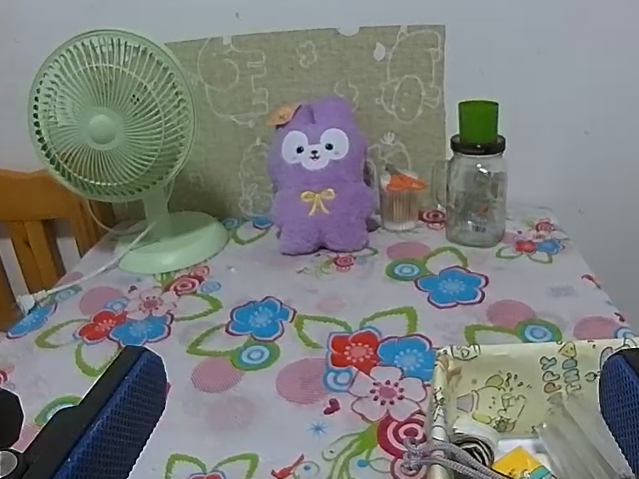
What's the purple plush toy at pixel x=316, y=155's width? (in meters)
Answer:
about 0.127 m
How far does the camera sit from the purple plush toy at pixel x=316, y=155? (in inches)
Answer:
about 27.4 in
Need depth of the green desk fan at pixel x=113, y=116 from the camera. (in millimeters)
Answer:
about 536 mm
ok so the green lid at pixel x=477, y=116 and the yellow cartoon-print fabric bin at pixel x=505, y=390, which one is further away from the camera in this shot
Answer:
the green lid
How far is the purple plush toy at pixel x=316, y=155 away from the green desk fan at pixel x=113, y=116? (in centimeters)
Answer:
about 27.3 cm
